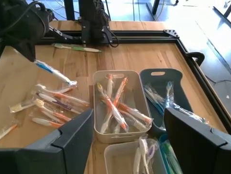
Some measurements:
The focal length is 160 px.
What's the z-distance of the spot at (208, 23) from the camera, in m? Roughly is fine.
~2.60 metres.
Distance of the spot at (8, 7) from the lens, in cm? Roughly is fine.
~28 centimetres.
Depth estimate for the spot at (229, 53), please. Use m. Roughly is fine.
~2.13 metres.
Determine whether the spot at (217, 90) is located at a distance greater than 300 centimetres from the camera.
Nope.
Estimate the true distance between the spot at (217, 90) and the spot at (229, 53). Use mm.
~813 millimetres.
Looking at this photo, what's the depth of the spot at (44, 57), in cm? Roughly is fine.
~59 centimetres.
